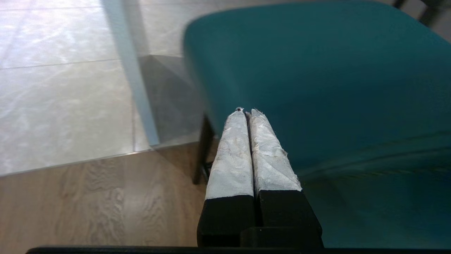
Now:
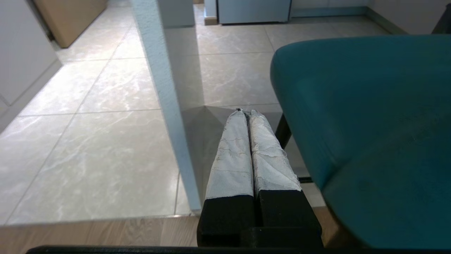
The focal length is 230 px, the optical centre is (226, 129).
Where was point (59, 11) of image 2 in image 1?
out of view
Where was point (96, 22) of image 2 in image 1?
out of view
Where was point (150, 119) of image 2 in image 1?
[93, 71]
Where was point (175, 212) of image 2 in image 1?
[135, 150]
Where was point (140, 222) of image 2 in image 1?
[100, 162]
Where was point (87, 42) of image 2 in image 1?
out of view
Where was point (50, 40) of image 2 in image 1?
out of view
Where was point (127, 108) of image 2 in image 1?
[64, 61]
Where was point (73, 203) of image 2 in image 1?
[22, 155]
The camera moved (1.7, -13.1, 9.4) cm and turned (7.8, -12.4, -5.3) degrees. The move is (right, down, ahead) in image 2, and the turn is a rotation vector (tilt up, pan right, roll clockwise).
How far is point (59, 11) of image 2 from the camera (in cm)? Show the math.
In image 1: out of view, so can't triangulate
Depth by eye ≈ 179.3 cm
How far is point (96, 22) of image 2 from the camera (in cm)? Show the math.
In image 1: out of view, so can't triangulate
Depth by eye ≈ 229.1 cm
